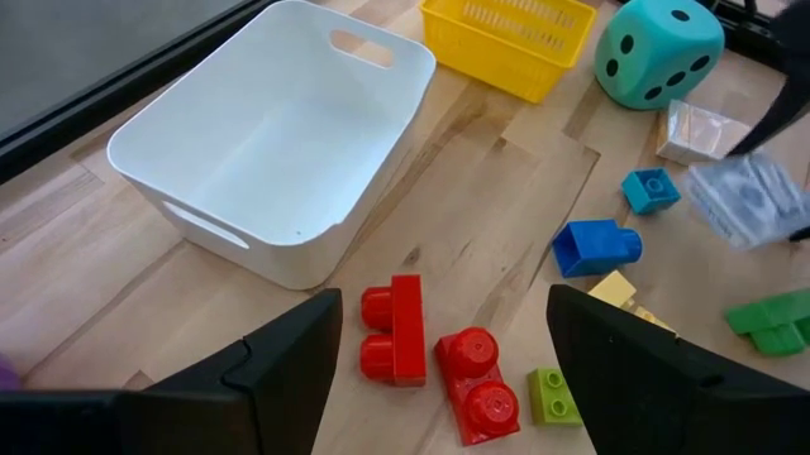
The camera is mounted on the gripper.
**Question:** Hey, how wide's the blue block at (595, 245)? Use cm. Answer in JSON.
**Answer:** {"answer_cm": 3.9}

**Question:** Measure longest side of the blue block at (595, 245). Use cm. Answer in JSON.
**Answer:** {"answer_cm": 6.1}

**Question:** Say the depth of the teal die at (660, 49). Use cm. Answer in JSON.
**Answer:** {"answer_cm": 36.7}

